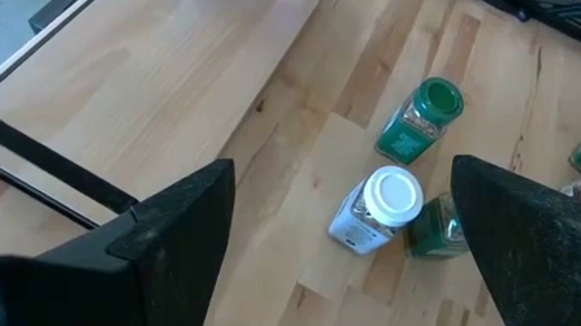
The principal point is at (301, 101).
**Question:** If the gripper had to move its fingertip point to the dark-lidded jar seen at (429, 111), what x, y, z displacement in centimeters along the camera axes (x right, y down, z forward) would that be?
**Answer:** [10.6, -1.0, 26.8]

